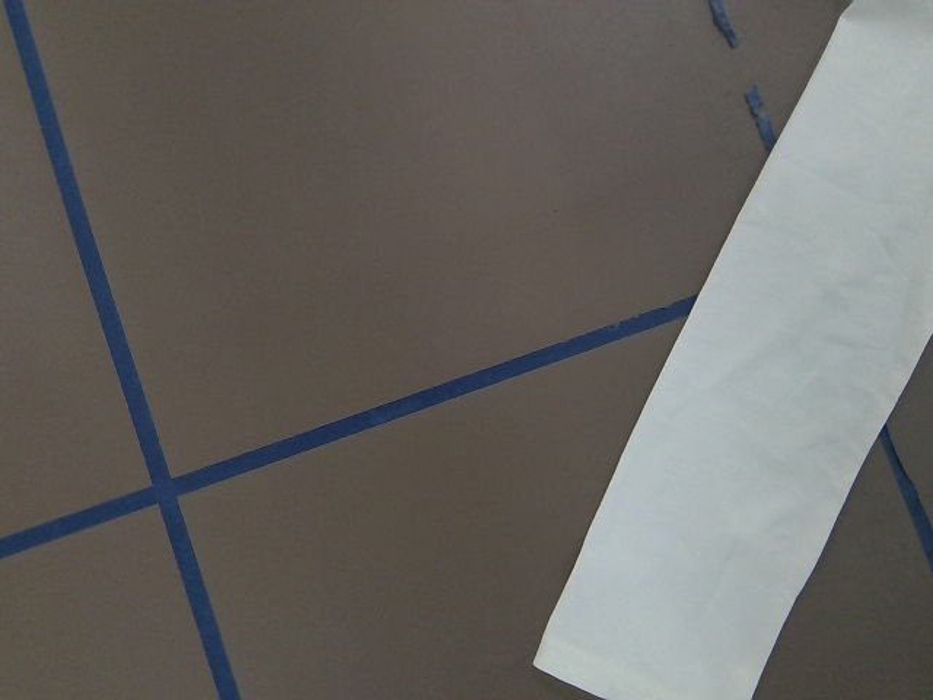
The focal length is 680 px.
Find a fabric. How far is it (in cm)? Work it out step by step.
Location: (798, 349)
Edge pixels: (692, 312), (889, 410)
Size in pixels = √((889 − 692)² + (410 − 312)²) = 220 px
Actual size ≈ 13.1 cm
Distance = focal length × actual size ÷ size in pixels = 680 × 13.1 ÷ 220 = 40.5 cm
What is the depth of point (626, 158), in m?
0.402
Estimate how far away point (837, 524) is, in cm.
38.8
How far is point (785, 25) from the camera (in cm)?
42.7
